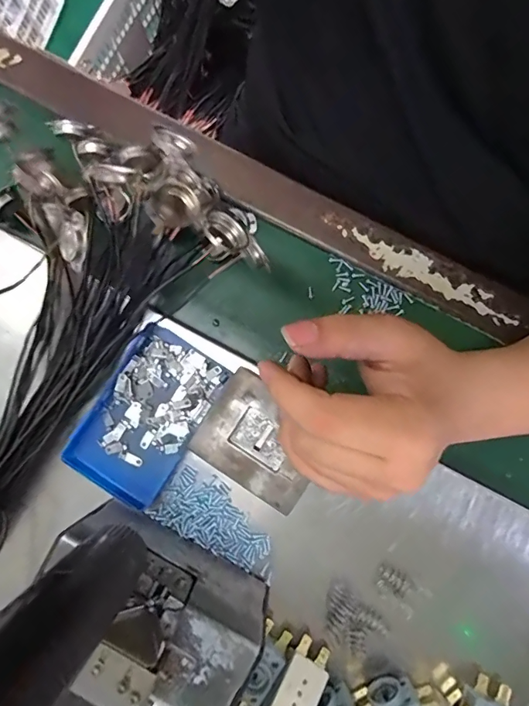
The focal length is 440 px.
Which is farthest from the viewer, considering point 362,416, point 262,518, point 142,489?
point 262,518

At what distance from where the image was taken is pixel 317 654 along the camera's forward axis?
29.1 centimetres

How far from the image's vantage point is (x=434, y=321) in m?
0.332

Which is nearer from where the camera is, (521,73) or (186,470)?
(521,73)

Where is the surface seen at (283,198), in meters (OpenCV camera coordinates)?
(0.015, -0.118, 0.338)

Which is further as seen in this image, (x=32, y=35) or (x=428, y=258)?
(x=32, y=35)

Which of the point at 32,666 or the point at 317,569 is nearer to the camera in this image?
the point at 32,666

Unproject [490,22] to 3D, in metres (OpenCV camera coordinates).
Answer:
(0.115, -0.168, 0.224)

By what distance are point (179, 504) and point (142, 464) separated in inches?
1.50

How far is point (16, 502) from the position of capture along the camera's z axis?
0.306m

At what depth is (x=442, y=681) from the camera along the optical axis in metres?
0.299

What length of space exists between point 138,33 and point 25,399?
100.8 cm

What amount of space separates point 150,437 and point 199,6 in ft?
2.883

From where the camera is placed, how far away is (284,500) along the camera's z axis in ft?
0.910

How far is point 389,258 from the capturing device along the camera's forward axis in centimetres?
33.4

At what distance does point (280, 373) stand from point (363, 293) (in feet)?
0.502

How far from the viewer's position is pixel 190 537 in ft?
0.989

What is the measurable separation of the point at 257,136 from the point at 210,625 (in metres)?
0.381

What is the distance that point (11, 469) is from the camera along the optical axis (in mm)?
291

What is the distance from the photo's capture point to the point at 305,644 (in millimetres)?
291

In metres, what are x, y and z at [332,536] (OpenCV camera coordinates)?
(0.051, 0.135, 0.325)

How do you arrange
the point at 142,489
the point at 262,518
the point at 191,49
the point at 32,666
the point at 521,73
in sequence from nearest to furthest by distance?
1. the point at 32,666
2. the point at 521,73
3. the point at 142,489
4. the point at 262,518
5. the point at 191,49

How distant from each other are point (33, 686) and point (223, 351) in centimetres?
20.9
